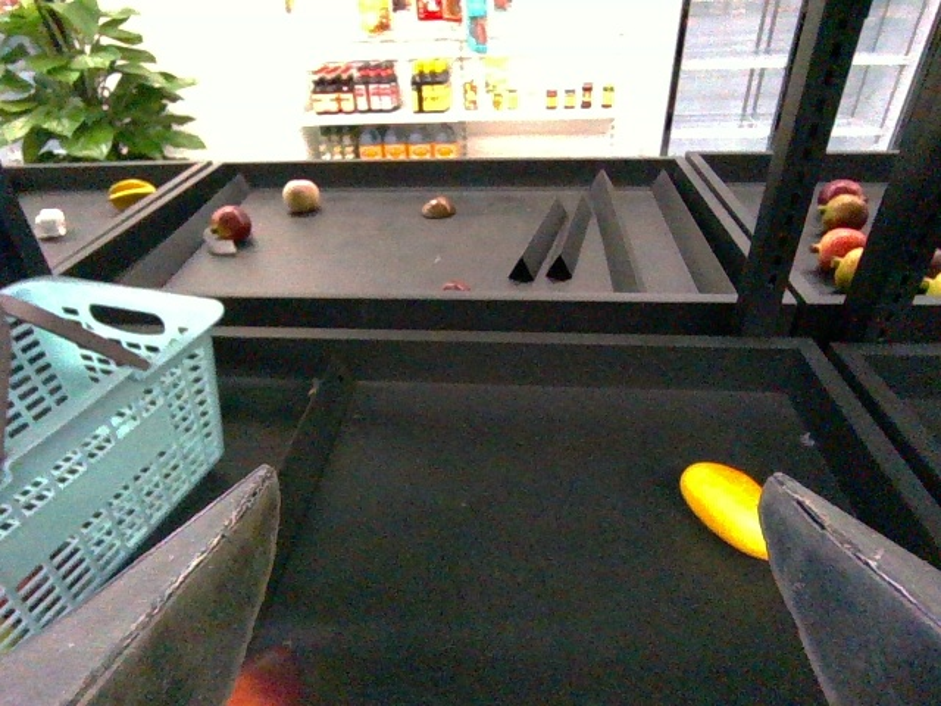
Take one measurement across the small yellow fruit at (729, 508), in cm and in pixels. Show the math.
True size ≈ 6.7 cm
Opposite edges: (713, 531), (751, 480)
Size in pixels = sqrt((751 - 713)^2 + (531 - 480)^2) = 64 px
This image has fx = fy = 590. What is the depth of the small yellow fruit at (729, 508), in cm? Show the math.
Distance = focal length * true size / size in pixels = 590 * 6.7 / 64 = 61.8 cm
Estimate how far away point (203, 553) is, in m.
0.076
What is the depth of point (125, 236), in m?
1.169
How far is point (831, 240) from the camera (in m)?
1.024
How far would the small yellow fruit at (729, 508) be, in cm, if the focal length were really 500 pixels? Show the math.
Distance = focal length * true size / size in pixels = 500 * 6.7 / 64 = 52.3 cm
